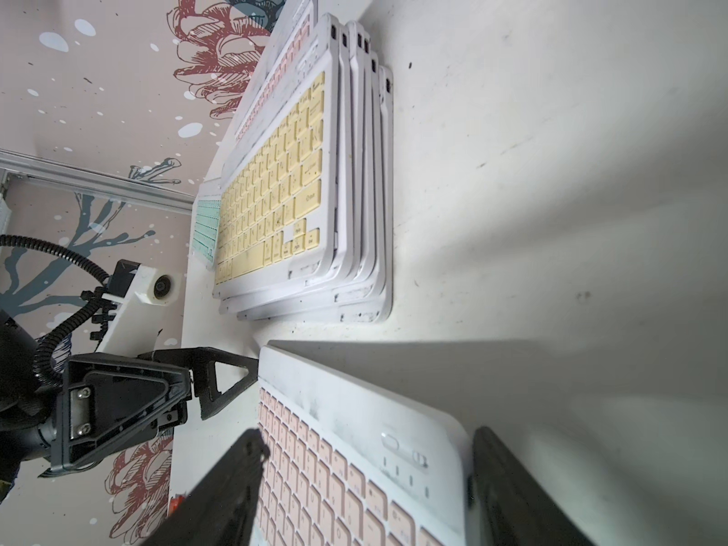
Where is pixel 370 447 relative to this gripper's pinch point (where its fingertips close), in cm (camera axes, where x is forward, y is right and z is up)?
(4.1, 0.2, -2.2)

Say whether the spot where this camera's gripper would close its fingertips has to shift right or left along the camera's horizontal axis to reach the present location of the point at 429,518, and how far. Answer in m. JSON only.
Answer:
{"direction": "right", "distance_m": 0.020}

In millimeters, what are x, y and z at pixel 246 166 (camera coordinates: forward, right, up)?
(285, -109, 92)

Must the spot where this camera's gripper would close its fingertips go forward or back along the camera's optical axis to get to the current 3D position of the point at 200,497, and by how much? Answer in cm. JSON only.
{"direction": "back", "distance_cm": 2.7}

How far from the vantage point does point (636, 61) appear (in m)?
0.09

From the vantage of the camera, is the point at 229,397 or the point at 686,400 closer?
the point at 686,400

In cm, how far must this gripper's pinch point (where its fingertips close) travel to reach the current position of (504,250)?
8.3

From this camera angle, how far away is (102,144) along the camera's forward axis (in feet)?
2.10

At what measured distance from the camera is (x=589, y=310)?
0.314 ft

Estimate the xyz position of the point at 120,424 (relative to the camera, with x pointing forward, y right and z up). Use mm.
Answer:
(203, -160, -93)

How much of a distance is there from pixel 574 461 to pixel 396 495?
62 millimetres

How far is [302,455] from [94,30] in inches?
23.68

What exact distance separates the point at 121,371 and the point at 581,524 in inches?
10.33

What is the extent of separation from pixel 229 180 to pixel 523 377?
1.084ft

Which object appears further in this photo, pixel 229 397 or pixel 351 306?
pixel 229 397

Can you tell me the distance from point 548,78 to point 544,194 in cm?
4.1

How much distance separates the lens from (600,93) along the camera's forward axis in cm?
9.8

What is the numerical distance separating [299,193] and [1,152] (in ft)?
2.80

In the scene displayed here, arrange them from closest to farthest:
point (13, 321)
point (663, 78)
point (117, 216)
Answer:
point (663, 78) → point (13, 321) → point (117, 216)

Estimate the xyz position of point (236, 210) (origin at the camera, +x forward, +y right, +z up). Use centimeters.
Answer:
(29.9, -12.4, 5.7)

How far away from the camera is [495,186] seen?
0.409 feet

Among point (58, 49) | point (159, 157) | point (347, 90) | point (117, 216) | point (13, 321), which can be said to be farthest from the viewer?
point (117, 216)

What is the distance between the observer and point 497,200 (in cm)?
12.4

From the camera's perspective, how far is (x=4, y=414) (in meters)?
0.24

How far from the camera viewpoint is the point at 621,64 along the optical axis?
0.309ft

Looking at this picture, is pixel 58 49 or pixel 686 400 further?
pixel 58 49

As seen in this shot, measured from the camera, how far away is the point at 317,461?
17.5 centimetres
